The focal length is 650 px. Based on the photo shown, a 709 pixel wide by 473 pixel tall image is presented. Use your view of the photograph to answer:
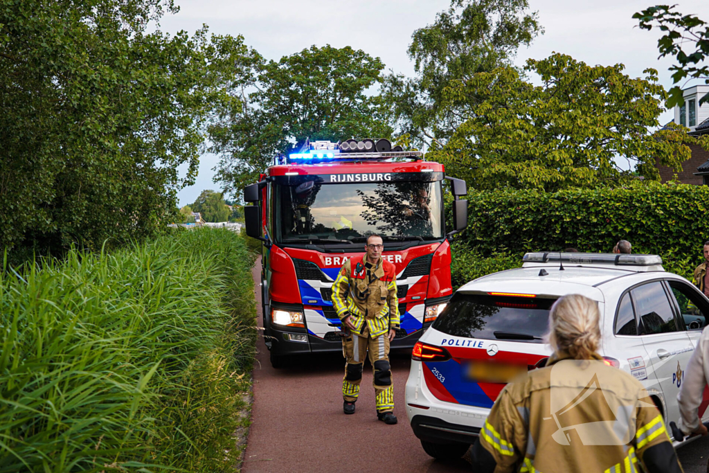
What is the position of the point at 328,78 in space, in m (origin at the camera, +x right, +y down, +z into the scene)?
(-1.55, -9.44, 38.56)

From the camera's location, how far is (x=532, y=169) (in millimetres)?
21172

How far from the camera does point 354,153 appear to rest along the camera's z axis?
9.34m

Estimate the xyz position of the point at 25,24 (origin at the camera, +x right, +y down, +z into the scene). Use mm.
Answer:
(-5075, -3266, 9945)

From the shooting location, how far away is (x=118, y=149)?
527 inches

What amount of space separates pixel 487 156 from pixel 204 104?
10.6m

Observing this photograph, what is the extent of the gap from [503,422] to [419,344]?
100 inches

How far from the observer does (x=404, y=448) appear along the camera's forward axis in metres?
5.66

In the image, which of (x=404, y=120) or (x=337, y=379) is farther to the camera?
(x=404, y=120)

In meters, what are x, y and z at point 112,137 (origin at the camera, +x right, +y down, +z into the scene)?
(-5.20, -2.13, 13.86)

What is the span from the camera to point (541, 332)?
430cm

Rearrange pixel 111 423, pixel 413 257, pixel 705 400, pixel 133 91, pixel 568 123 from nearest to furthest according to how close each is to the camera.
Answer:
pixel 111 423
pixel 705 400
pixel 413 257
pixel 133 91
pixel 568 123

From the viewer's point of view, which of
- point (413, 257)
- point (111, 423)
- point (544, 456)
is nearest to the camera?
point (544, 456)

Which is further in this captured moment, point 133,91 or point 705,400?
point 133,91

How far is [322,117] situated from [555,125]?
19.7 meters

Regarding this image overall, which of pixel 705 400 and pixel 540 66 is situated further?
pixel 540 66

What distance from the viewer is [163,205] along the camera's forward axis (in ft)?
55.4

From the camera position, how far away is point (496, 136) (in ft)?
78.3

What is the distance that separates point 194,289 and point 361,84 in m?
32.5

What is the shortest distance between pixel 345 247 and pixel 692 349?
4.45m

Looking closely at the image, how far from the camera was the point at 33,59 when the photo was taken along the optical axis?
10422mm

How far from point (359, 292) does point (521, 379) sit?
428 cm

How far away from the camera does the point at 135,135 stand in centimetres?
1672
